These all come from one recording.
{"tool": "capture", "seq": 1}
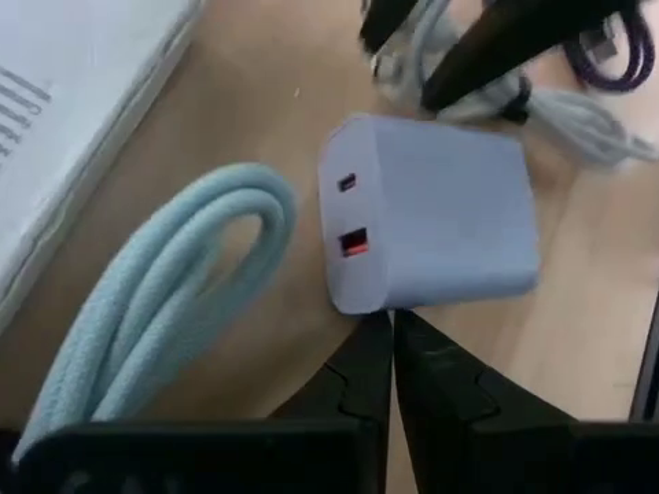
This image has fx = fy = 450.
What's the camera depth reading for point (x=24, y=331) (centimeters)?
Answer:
7 centimeters
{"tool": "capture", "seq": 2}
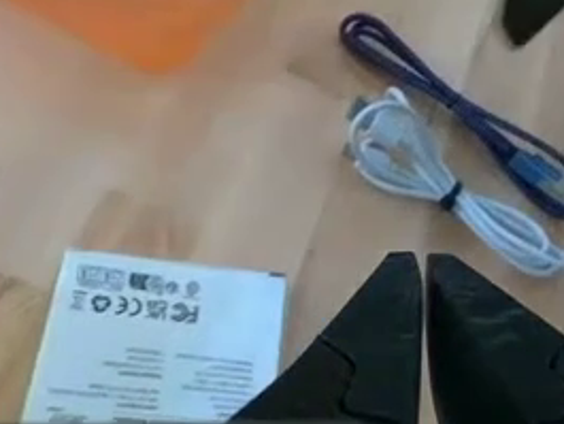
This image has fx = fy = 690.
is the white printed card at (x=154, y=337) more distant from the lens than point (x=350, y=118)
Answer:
no
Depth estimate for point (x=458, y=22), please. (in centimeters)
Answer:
38 centimeters
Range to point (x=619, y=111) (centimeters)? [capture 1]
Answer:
18 centimeters
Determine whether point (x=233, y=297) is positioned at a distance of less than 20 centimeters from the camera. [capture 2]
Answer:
no
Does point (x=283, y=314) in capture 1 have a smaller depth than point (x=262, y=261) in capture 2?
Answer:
yes
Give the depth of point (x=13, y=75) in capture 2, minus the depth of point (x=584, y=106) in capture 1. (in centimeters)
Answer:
15 centimeters
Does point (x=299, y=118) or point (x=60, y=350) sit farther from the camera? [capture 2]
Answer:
point (x=299, y=118)
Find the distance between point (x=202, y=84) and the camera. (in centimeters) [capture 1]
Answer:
10 centimeters
